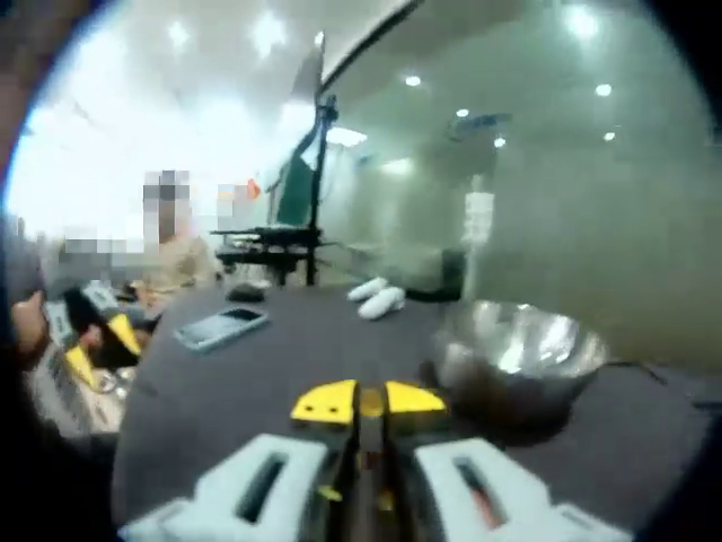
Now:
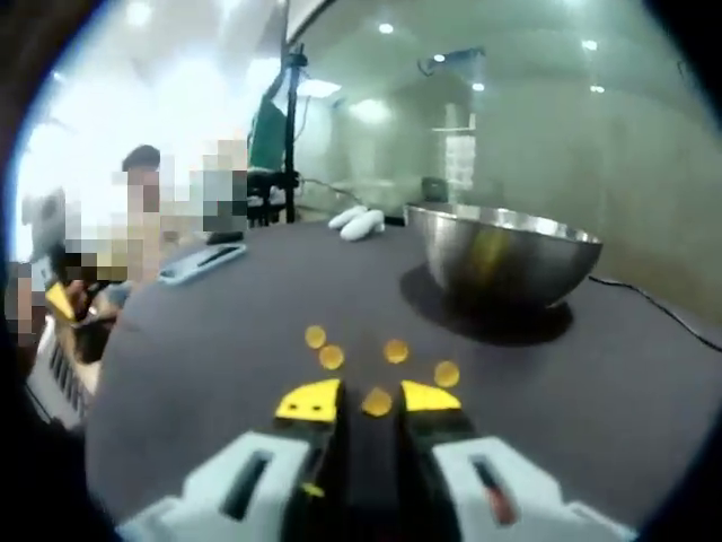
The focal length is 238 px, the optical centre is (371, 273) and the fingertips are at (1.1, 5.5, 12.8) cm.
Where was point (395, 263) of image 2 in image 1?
[413, 348]
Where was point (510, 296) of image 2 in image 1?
[517, 413]
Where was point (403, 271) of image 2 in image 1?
[420, 360]
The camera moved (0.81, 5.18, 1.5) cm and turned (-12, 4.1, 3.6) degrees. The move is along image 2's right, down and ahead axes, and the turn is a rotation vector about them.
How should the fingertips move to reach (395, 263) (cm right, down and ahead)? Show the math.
In image 1: (413, 348)
Lens distortion: too large to triangulate
Estimated depth ≈ 34.0 cm
Right of the camera = (x - centre x) · depth / focal length = (395 - 371) · 34.0 / 238 = 3.4 cm
Down from the camera = (y - centre y) · depth / focal length = (263 - 273) · 34.0 / 238 = -1.4 cm
Offset = (right, down, depth) - fingertips = (3.4, -1.4, 34.0) - (1.1, 5.5, 12.8) = (2.3, -6.9, 21.2) cm
Is that point where the fingertips would close? no
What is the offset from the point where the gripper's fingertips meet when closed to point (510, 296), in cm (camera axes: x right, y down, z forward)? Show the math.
In image 1: (517, 413)
Lens distortion: too large to triangulate
Estimated depth ≈ 14.4 cm
Right of the camera ≈ 9.6 cm
Down from the camera ≈ 1.6 cm
Offset = (right, down, depth) - fingertips = (9.6, 1.6, 14.4) - (1.1, 5.5, 12.8) = (8.5, -3.9, 1.6) cm
Is that point where the fingertips would close? no
